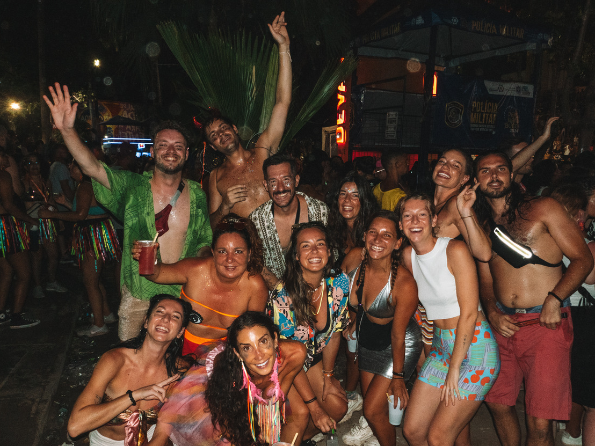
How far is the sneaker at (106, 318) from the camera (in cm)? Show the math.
Opposite edges: (90, 318), (117, 317)
Physical size across the line of sight ~ 25.5 cm
Apparent size = sqrt((117 - 90)**2 + (318 - 317)**2) = 27 px
Focal length ~ 510 px
Distance = focal length * physical size / apparent size = 510 * 25.5 / 27 = 481.7 cm
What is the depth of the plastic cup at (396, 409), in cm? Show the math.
Opposite edges: (393, 395), (395, 426)
Physical size across the line of sight ~ 13.9 cm
Apparent size = sqrt((395 - 393)**2 + (426 - 395)**2) = 31 px
Distance = focal length * physical size / apparent size = 510 * 13.9 / 31 = 228.7 cm
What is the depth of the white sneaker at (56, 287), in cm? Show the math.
Opposite edges: (45, 286), (67, 289)
Physical size across the line of sight ~ 25.6 cm
Apparent size = sqrt((67 - 45)**2 + (289 - 286)**2) = 22 px
Distance = focal length * physical size / apparent size = 510 * 25.6 / 22 = 593.5 cm
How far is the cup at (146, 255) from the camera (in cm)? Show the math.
Opposite edges: (146, 240), (150, 274)
Physical size across the line of sight ~ 12.7 cm
Apparent size = sqrt((150 - 146)**2 + (274 - 240)**2) = 34 px
Distance = focal length * physical size / apparent size = 510 * 12.7 / 34 = 190.5 cm
